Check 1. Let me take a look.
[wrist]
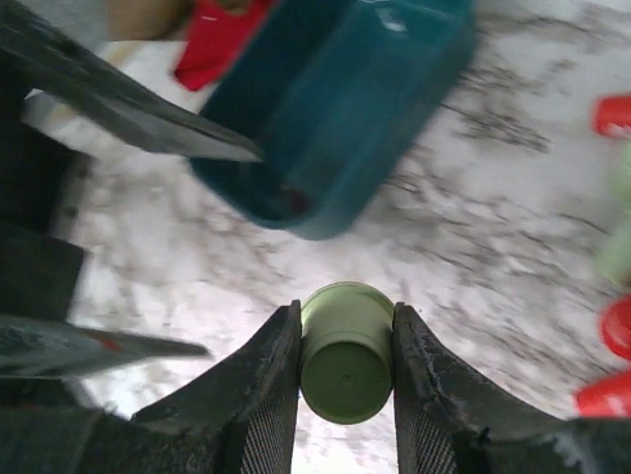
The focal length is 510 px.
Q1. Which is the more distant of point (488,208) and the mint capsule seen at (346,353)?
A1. point (488,208)

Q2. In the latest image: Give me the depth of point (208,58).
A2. approx. 527 millimetres

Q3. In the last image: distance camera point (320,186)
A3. approx. 423 millimetres

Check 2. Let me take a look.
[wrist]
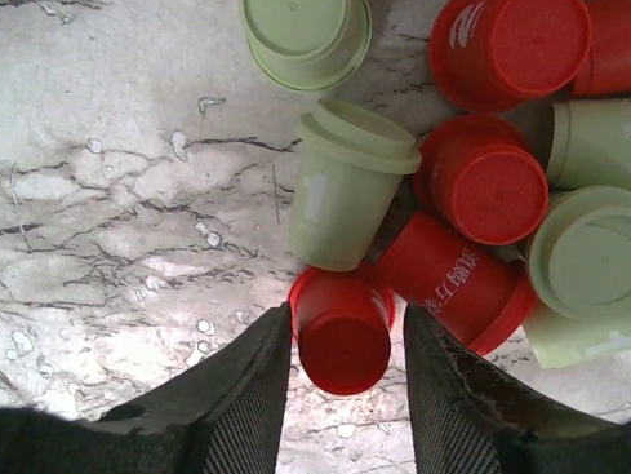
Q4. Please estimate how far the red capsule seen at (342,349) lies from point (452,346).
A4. approx. 32 millimetres

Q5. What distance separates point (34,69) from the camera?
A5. approx. 164 millimetres

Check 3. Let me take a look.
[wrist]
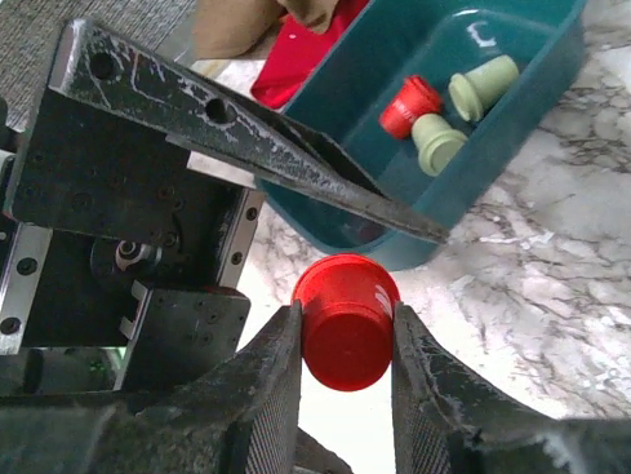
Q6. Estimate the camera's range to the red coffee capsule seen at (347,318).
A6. approx. 128 millimetres

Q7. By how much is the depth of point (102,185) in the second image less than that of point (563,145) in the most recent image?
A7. 152 millimetres

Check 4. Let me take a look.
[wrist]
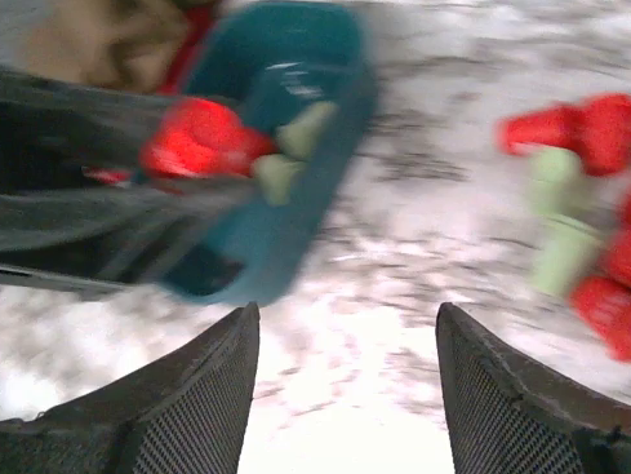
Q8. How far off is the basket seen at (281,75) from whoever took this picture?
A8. approx. 474 millimetres

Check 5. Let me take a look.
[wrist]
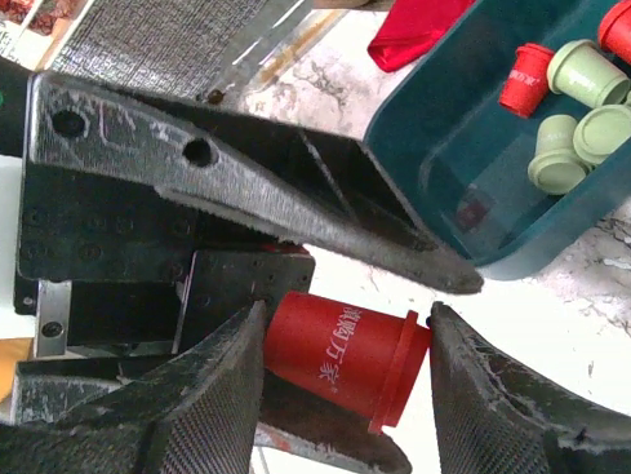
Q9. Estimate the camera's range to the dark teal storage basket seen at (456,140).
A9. approx. 388 millimetres

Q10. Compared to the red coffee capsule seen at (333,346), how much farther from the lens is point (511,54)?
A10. approx. 236 millimetres

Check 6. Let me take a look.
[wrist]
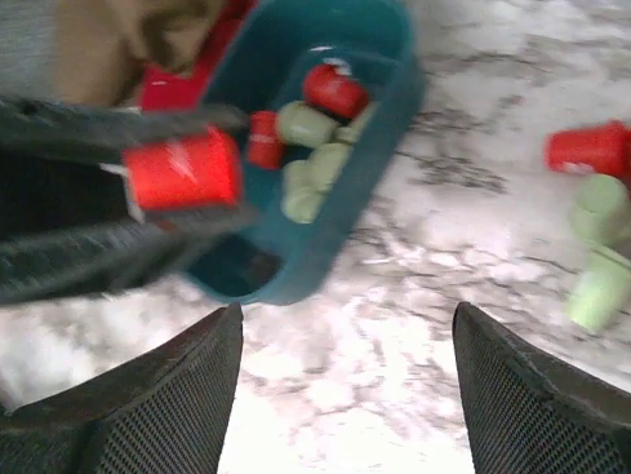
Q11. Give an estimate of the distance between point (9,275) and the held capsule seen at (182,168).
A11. approx. 73 millimetres

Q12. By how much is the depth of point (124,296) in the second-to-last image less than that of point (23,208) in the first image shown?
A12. 51 millimetres

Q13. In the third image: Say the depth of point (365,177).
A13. approx. 188 millimetres

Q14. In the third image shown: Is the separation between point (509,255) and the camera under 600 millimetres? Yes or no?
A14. yes

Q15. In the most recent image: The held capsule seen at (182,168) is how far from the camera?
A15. approx. 211 millimetres

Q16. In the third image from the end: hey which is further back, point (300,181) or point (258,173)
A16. point (258,173)

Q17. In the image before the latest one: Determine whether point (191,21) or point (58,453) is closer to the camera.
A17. point (58,453)

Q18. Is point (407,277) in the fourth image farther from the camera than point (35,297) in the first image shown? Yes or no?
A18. yes

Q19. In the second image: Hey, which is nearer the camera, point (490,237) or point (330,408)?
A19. point (490,237)

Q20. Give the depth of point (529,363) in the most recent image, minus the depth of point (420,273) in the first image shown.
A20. -263 millimetres

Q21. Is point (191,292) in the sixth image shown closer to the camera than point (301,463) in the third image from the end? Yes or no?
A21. no

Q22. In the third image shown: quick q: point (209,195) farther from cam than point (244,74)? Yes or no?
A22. no

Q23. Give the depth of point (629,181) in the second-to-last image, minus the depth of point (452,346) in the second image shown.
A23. 160 millimetres

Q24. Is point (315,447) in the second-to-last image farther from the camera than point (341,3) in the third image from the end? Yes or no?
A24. no

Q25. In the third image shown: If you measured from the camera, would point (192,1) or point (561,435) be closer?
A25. point (561,435)

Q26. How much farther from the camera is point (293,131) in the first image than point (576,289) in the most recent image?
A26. 186 millimetres

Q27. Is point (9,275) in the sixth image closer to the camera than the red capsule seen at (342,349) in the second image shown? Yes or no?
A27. no

